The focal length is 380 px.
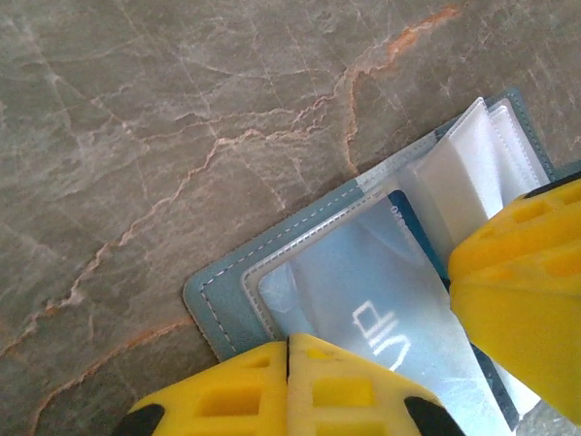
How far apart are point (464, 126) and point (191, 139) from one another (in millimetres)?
99

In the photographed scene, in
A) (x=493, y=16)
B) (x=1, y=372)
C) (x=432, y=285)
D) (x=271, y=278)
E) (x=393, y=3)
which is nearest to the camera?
(x=1, y=372)

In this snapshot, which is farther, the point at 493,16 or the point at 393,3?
the point at 493,16

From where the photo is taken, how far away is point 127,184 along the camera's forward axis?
0.086 m

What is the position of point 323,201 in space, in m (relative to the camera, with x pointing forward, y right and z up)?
(0.110, 0.009, 0.005)

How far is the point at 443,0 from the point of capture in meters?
0.156

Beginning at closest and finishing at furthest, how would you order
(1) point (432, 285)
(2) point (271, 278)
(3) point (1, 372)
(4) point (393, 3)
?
(3) point (1, 372) < (2) point (271, 278) < (1) point (432, 285) < (4) point (393, 3)

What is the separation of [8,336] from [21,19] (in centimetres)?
6.6

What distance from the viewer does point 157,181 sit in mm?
90

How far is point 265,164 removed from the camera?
104mm

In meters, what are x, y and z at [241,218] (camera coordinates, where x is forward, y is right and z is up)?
(0.099, -0.013, 0.000)

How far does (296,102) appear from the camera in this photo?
11.2 centimetres

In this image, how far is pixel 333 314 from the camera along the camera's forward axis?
4.07 inches

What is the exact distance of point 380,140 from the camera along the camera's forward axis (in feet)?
0.415

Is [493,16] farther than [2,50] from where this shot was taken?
Yes

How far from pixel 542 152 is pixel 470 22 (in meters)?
0.067

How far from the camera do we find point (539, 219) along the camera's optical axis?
4.27 inches

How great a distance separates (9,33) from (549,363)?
0.446 feet

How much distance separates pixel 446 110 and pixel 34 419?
0.154 metres

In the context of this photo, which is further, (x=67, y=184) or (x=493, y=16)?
(x=493, y=16)

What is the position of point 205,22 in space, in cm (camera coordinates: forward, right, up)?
(10.2, -2.3, 5.3)

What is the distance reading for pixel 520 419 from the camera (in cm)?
12.9
